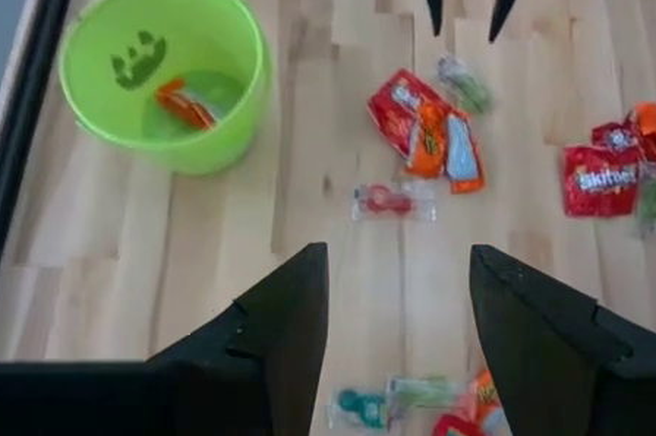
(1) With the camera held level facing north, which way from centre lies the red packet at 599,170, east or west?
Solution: East
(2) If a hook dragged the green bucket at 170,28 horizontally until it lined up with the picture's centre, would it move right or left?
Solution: Right
